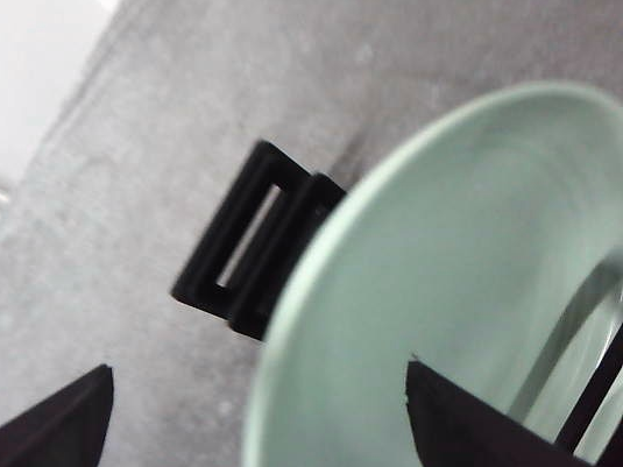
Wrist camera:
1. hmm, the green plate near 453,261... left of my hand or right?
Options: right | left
right
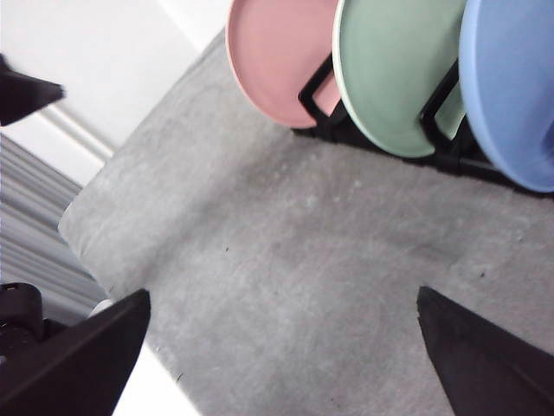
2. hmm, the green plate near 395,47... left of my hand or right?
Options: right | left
right
